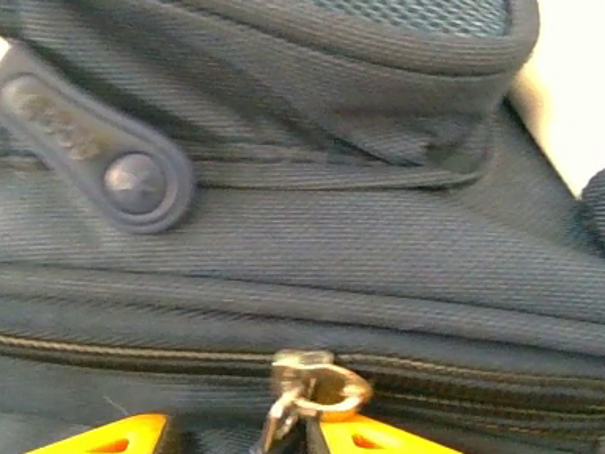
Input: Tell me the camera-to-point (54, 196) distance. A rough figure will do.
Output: 0.09 metres
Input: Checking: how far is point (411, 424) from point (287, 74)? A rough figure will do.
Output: 0.06 metres
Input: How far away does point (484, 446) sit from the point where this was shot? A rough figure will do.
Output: 0.11 metres
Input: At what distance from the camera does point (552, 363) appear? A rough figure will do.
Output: 0.10 metres
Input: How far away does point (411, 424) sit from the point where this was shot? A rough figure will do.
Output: 0.10 metres
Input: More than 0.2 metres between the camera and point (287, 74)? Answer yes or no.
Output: no
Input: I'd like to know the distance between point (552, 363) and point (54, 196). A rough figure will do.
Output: 0.08 metres
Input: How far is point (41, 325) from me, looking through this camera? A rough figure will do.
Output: 0.09 metres
